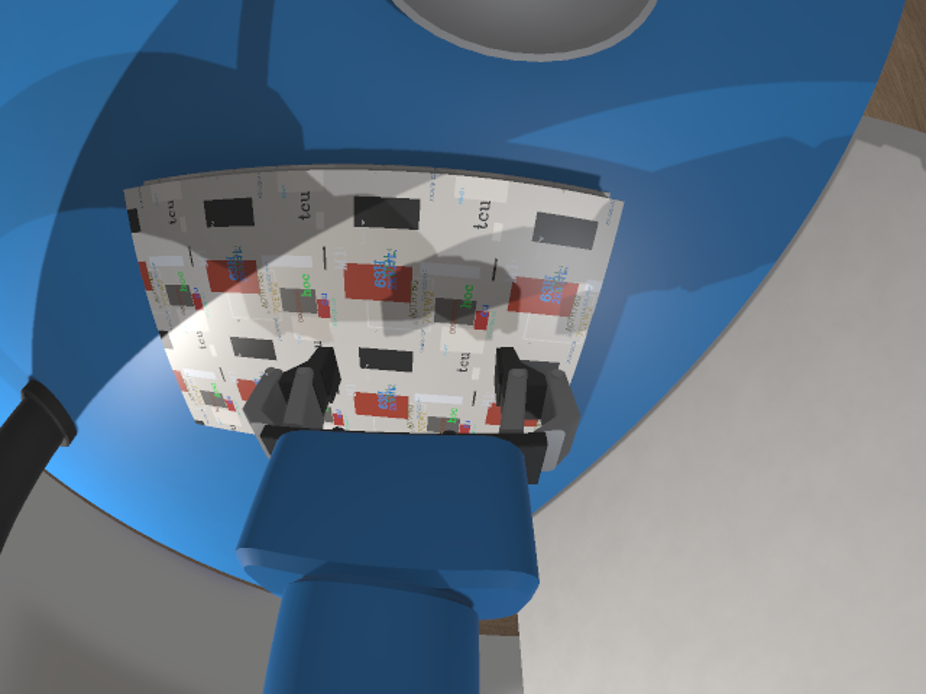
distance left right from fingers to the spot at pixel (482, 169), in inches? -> Should be 1.2 inches right.
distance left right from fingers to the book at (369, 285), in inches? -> Should be 0.8 inches left.
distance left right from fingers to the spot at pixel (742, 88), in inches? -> Should be 6.2 inches right.
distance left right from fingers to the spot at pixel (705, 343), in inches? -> Should be 6.8 inches right.
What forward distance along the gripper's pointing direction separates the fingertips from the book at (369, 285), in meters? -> The book at (369, 285) is 0.020 meters ahead.
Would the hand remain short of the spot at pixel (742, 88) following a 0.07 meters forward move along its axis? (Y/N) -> N
